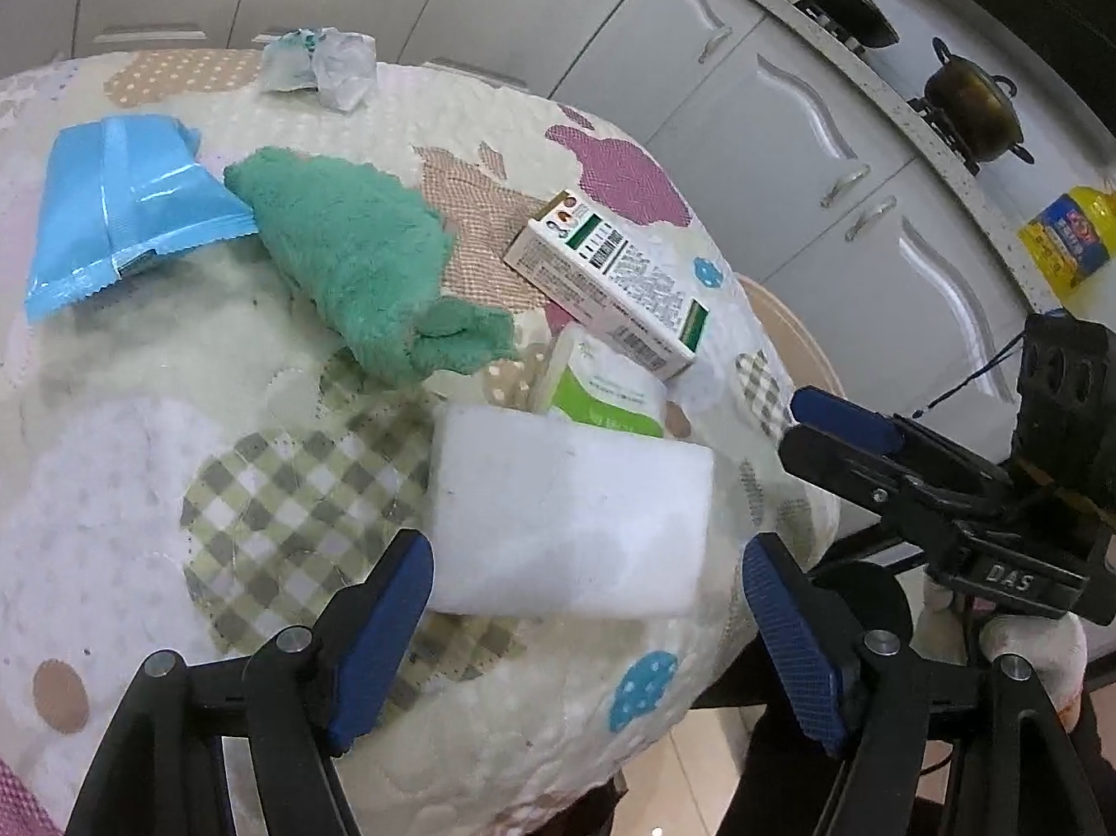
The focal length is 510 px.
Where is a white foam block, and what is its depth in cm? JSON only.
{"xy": [545, 514], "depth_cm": 13.8}
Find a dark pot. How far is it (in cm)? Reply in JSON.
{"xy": [962, 90], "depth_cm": 62.3}
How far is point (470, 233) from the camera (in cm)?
23.8
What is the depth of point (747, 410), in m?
0.30
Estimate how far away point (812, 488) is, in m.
0.30
